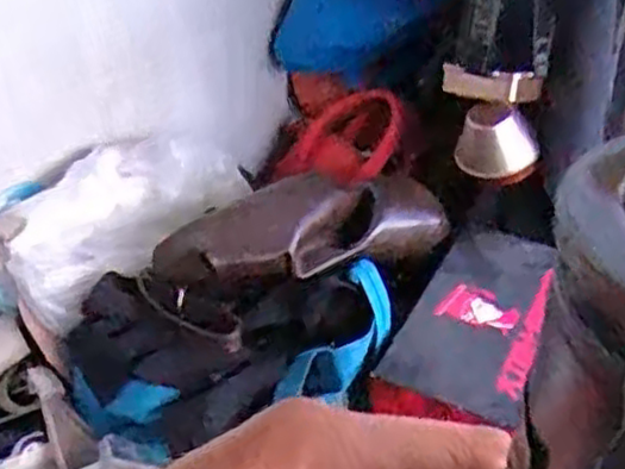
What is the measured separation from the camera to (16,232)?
0.643m

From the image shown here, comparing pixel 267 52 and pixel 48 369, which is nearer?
pixel 48 369

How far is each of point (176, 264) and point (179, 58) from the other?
28.6 cm

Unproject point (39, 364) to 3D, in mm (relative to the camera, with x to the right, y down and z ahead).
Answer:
(-208, 99, 650)

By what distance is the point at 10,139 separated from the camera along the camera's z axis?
698mm

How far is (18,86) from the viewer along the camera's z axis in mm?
702

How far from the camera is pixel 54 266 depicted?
65.3cm

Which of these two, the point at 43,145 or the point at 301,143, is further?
the point at 301,143

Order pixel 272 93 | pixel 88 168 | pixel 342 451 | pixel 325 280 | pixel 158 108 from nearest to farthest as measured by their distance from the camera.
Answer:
pixel 342 451 < pixel 325 280 < pixel 88 168 < pixel 158 108 < pixel 272 93

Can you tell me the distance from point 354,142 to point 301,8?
0.473ft

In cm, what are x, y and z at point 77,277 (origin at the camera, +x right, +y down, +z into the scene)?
(-18.2, 3.4, 66.1)

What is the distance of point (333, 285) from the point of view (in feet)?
2.027

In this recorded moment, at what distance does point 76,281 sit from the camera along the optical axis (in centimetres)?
65.8

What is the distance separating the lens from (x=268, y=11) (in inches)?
34.30

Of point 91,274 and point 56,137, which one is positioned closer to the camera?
point 91,274

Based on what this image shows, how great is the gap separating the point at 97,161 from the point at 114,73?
0.355ft

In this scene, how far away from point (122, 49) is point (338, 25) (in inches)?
8.95

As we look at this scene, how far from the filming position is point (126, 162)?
72.0 cm

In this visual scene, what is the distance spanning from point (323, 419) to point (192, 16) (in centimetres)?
67.1

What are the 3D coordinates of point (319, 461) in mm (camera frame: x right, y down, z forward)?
(2, 53, 199)

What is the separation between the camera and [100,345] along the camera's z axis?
631 mm

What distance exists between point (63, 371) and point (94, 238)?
0.107 m

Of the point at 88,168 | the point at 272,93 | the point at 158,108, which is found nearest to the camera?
the point at 88,168
